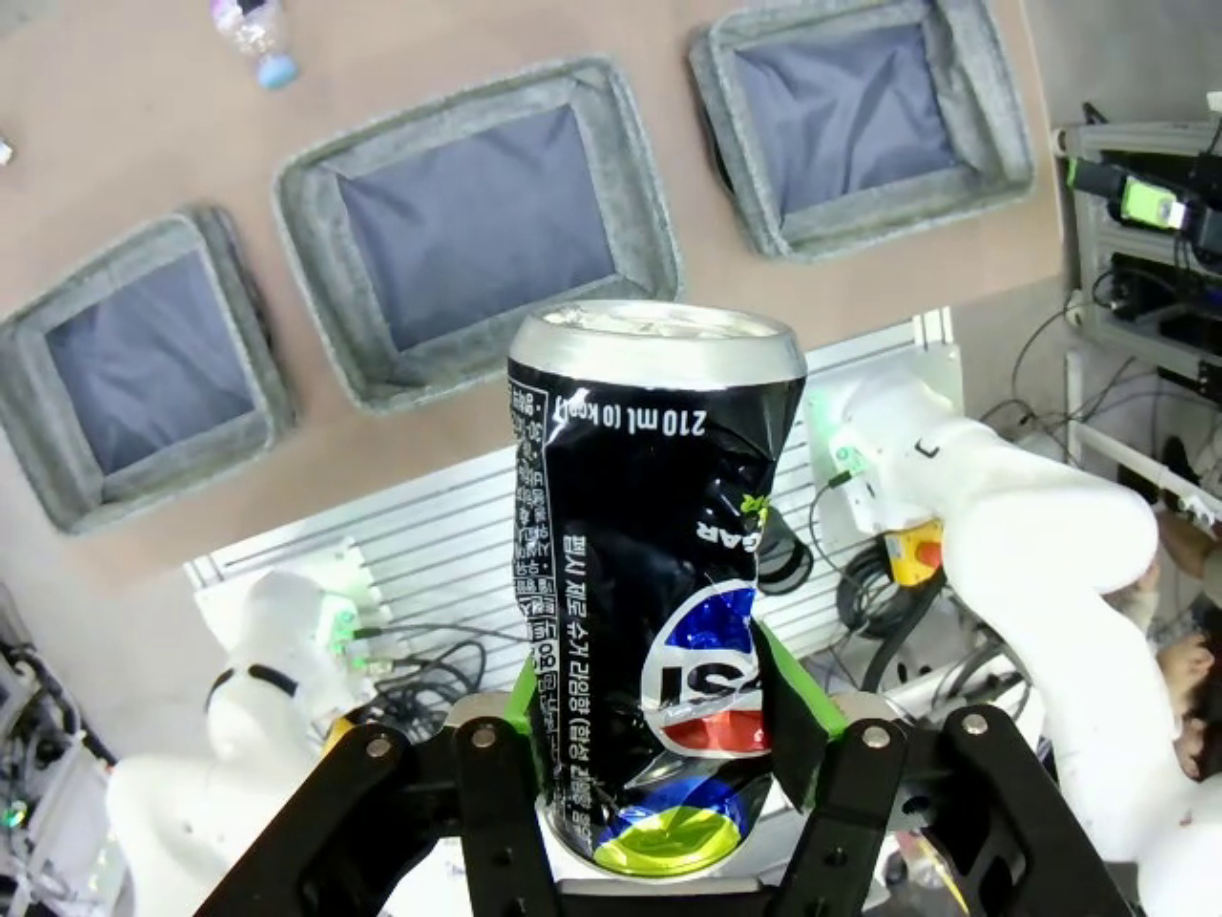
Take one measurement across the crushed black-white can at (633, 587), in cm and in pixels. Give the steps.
True size: about 4.1 cm
Edge pixels: (514, 576), (754, 599)
Size in the image = sqrt((754 - 514)^2 + (599 - 576)^2) = 241 px
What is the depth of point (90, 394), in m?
0.539
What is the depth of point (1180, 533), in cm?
181.1
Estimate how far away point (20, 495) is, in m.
1.381
